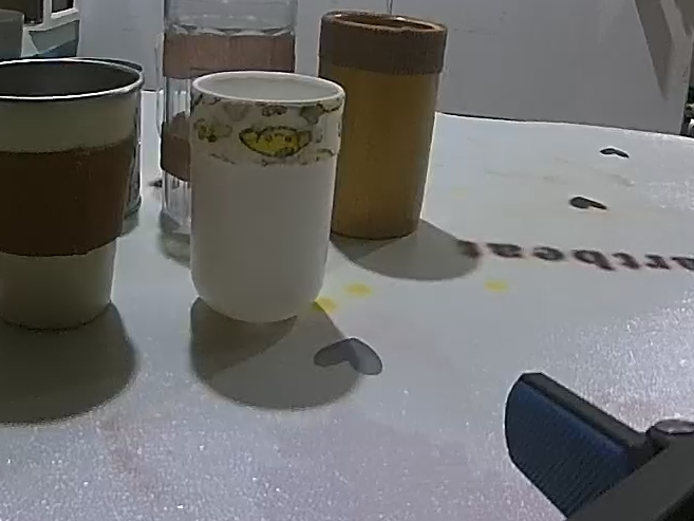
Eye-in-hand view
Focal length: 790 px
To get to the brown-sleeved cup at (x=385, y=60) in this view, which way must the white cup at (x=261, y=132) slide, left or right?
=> Right
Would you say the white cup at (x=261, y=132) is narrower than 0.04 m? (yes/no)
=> No
